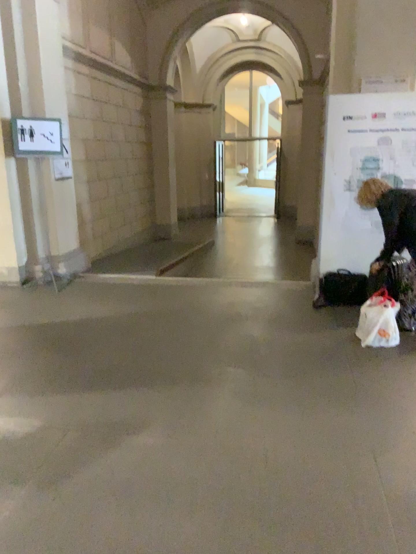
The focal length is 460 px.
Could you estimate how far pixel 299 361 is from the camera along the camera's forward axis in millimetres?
3340

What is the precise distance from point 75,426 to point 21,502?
57cm

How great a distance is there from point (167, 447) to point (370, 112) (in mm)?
3377

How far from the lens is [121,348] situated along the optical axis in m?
3.60

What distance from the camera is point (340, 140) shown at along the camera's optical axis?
4273mm

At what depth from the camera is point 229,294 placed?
4.85 m

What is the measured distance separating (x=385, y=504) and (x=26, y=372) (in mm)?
2385

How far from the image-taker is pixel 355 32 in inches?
166

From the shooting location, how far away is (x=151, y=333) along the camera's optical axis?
12.8 ft

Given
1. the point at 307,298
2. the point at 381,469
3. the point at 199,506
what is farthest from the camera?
the point at 307,298

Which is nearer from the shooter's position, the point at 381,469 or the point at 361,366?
the point at 381,469

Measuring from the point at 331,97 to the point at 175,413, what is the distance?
10.4ft

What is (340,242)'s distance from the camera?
452cm

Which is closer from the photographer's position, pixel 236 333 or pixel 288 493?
pixel 288 493

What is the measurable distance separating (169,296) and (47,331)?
4.33ft

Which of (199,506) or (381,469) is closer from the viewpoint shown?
(199,506)

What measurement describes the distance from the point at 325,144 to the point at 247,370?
7.53ft

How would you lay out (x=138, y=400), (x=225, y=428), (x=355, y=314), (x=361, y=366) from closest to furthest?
(x=225, y=428), (x=138, y=400), (x=361, y=366), (x=355, y=314)

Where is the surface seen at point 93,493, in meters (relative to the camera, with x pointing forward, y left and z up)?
(2.06, 0.51, -0.97)

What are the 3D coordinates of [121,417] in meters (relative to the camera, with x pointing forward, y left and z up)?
(2.64, 0.50, -0.81)

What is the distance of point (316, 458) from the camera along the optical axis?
2.27m

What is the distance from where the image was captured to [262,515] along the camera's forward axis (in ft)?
6.34

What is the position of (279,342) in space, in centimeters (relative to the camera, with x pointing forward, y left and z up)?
(369, -56, -53)
